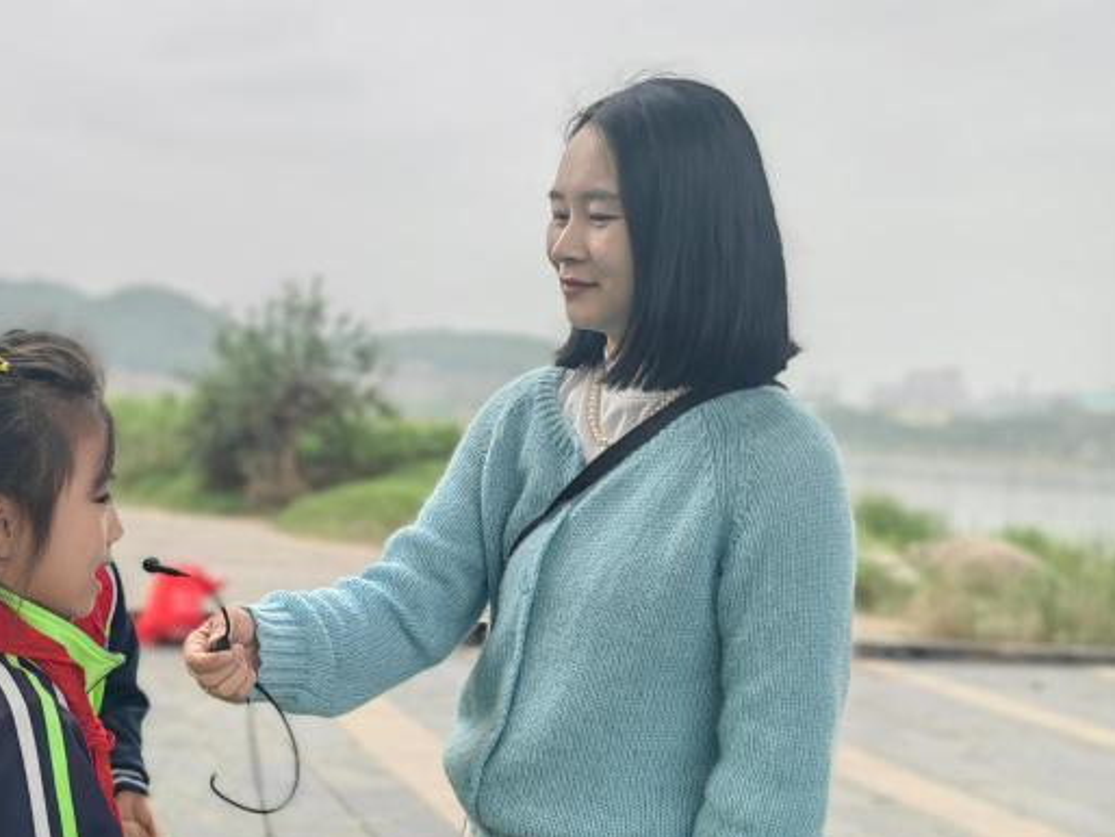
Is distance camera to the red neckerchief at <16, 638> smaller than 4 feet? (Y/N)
N

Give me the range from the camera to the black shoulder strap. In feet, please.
5.7 feet

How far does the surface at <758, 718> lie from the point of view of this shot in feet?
5.4 feet

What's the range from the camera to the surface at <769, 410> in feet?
5.6 feet

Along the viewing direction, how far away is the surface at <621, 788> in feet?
5.6 feet

